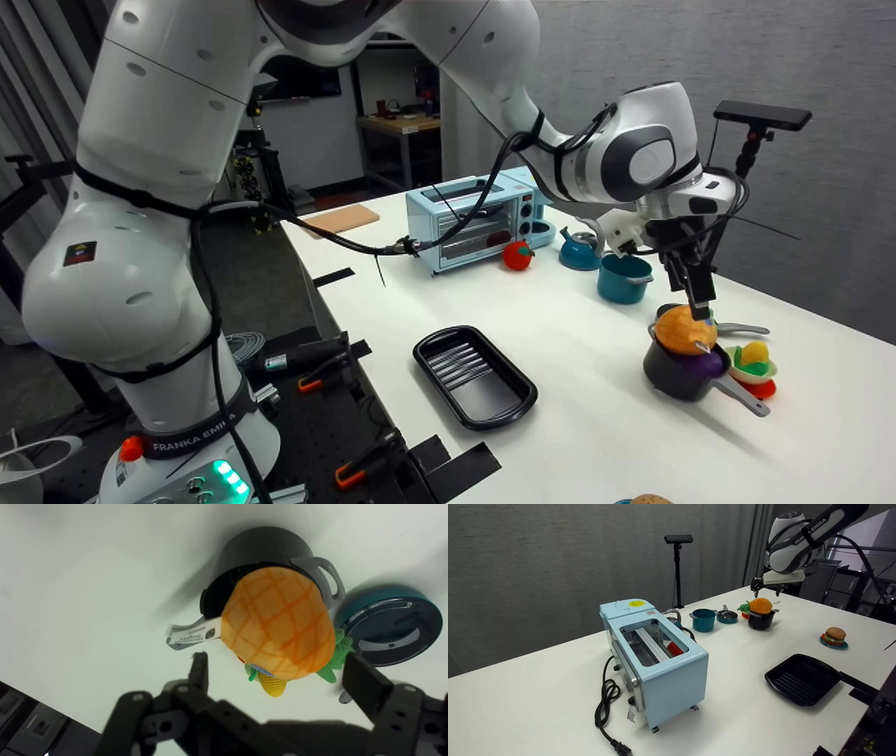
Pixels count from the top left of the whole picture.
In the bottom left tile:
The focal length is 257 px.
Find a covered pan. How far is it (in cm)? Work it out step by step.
Location: (388, 626)
Opposite edges: (354, 589), (422, 652)
Size in pixels = √((422 − 354)² + (652 − 589)²) = 93 px
Real size ≈ 11.6 cm
Distance from the camera = focal length × real size ÷ size in pixels = 257 × 11.6 ÷ 93 = 32.1 cm
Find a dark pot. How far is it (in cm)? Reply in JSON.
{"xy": [268, 546], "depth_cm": 22.6}
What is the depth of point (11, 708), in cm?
149.1
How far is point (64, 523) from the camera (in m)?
0.305
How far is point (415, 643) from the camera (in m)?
0.313
